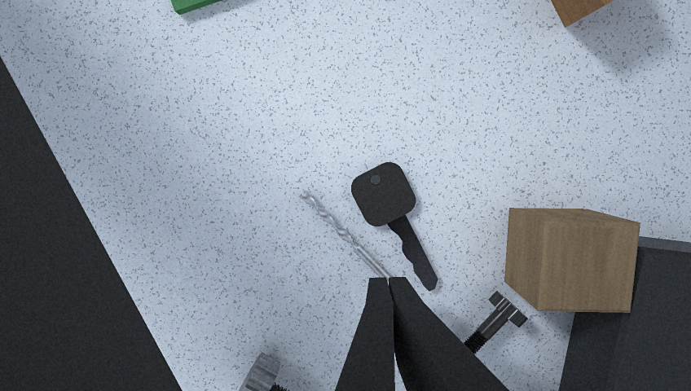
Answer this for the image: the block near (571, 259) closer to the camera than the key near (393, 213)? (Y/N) Y.
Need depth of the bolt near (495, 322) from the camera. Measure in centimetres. 14.0 cm.
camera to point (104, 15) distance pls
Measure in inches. 5.4 in.
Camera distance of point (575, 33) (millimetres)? 135 mm.
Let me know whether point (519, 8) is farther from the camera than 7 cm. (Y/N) Y.
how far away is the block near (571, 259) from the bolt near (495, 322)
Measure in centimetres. 4.0 cm.
